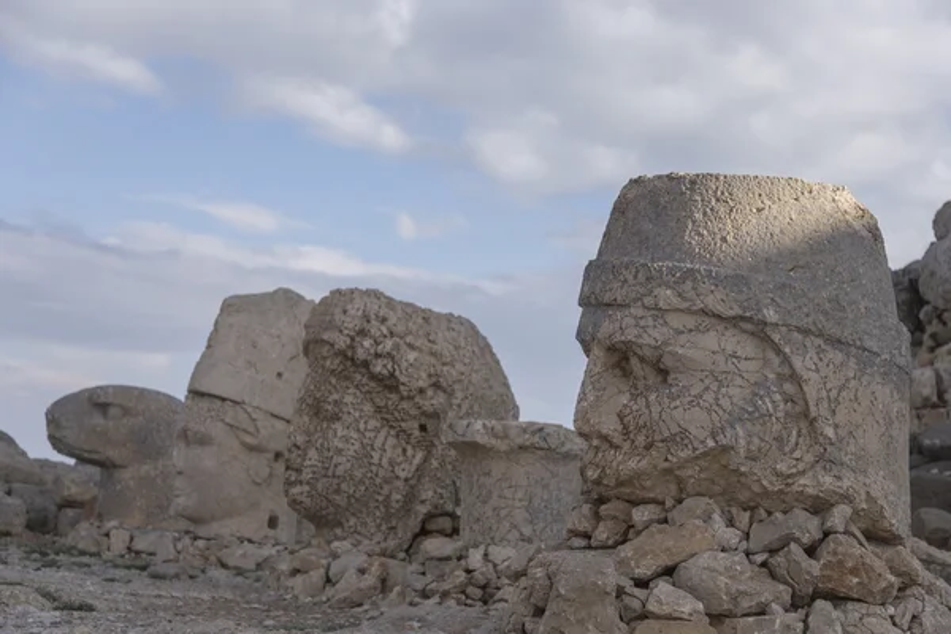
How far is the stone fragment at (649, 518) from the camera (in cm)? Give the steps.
Endpoints: (631, 523), (664, 508)
Actual size: about 14.8 cm
Size in the image = sqrt((664 - 631)^2 + (523 - 508)^2) = 36 px
Focal length: about 1440 px
Distance = focal length * actual size / size in the image = 1440 * 14.8 / 36 = 592.0 cm
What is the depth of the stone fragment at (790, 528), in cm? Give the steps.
Endpoints: (749, 533), (821, 527)
Actual size: about 28.7 cm
Size in the image = sqrt((821 - 749)^2 + (533 - 527)^2) = 72 px
Distance = focal length * actual size / size in the image = 1440 * 28.7 / 72 = 574.0 cm
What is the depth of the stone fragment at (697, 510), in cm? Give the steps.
Endpoints: (667, 515), (720, 511)
Actual size: about 21.3 cm
Size in the image = sqrt((720 - 667)^2 + (515 - 511)^2) = 53 px
Distance = focal length * actual size / size in the image = 1440 * 21.3 / 53 = 578.7 cm
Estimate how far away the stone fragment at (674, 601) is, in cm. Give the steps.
Endpoints: (644, 606), (705, 611)
Actual size: about 23.0 cm
Size in the image = sqrt((705 - 644)^2 + (611 - 606)^2) = 61 px
Distance = focal length * actual size / size in the image = 1440 * 23.0 / 61 = 543.0 cm
